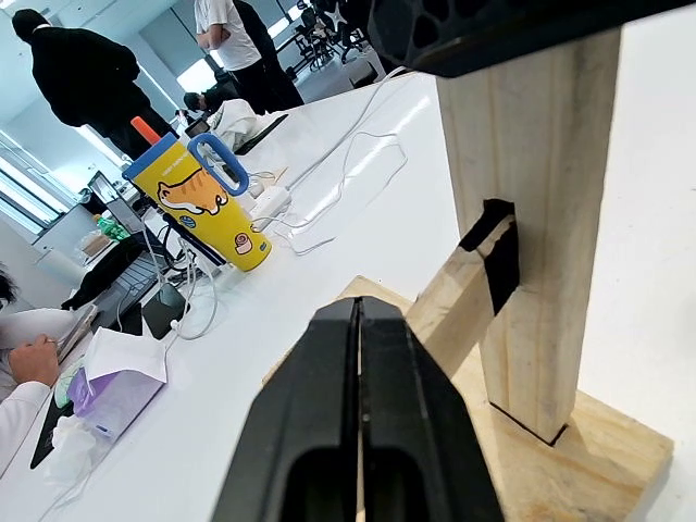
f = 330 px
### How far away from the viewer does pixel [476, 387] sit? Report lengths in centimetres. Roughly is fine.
18

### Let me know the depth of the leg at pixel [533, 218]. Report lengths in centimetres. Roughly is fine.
8

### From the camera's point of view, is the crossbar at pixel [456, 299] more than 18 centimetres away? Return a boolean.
False

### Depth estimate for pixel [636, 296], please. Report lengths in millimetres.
184

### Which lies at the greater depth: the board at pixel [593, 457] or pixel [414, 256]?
pixel [414, 256]

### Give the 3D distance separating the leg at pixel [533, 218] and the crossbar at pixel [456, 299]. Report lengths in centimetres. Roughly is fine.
3

